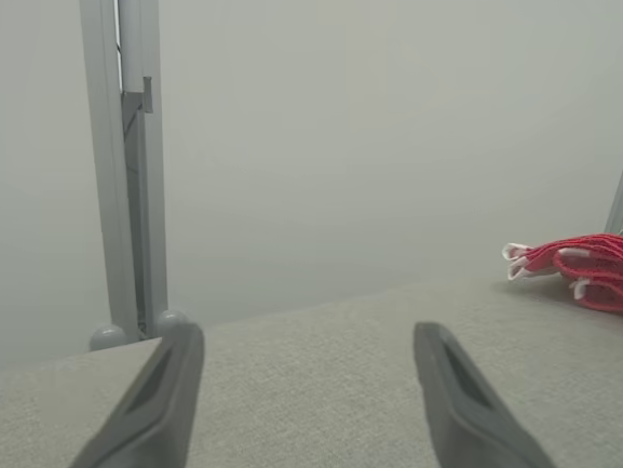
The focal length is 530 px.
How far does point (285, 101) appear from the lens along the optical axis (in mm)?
635

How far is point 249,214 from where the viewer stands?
655mm

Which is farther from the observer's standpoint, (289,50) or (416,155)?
(416,155)

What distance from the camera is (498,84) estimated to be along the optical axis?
814 millimetres

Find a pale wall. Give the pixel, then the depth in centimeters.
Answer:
[382,48], 68.2 centimeters

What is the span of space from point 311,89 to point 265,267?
22.9cm

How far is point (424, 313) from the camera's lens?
369 millimetres

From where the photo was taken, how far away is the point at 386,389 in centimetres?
26.2

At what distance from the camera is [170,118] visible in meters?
0.569

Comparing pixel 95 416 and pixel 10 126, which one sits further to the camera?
pixel 10 126

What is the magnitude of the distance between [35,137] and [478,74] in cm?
59.2

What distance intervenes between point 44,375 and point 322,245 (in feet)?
1.574

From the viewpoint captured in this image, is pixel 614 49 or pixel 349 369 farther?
pixel 614 49

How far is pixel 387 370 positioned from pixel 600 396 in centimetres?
10.8

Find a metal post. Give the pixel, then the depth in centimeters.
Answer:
(133, 103), 54.4 centimeters

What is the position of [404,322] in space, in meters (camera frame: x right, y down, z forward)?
(0.061, 0.060, 0.351)

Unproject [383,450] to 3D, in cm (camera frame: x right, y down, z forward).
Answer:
(3.0, 9.0, 21.6)

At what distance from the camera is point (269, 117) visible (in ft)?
2.061

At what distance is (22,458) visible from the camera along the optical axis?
207mm
